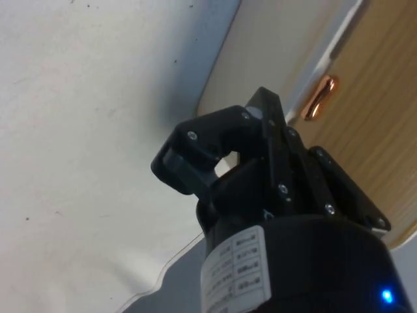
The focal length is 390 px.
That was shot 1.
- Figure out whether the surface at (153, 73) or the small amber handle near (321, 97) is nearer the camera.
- the small amber handle near (321, 97)
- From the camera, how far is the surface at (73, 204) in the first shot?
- roughly 49.8 centimeters
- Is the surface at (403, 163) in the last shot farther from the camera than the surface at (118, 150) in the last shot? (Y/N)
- N
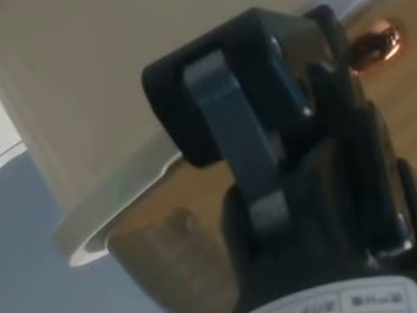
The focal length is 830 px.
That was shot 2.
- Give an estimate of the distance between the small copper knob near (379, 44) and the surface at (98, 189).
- roughly 11.8 centimeters
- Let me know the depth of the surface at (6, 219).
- roughly 134.1 centimeters
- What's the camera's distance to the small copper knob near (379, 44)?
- roughly 26.1 centimeters
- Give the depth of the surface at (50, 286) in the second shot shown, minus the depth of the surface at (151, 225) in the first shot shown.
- 69.3 centimeters
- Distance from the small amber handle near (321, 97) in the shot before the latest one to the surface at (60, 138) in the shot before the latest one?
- roughly 26.3 centimeters
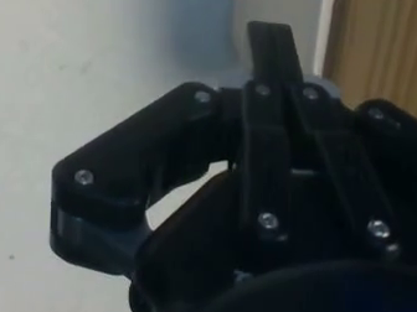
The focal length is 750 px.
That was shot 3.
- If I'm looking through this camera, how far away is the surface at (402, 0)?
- roughly 38.1 centimeters
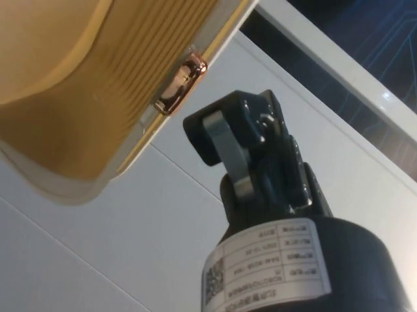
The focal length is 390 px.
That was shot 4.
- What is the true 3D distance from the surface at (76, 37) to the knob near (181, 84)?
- roughly 16.4 centimeters
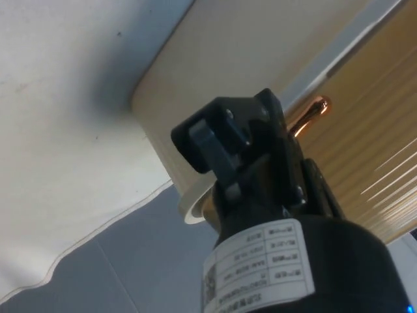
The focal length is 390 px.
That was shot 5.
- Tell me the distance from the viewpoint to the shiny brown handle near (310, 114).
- roughly 28.0 centimeters
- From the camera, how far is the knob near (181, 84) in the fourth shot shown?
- roughly 25.0 centimeters
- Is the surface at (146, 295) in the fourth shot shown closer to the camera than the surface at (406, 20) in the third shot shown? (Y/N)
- N
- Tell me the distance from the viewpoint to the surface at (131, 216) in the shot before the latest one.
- roughly 126.4 centimeters
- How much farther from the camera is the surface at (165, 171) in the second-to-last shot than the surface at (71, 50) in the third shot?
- 74.6 centimeters
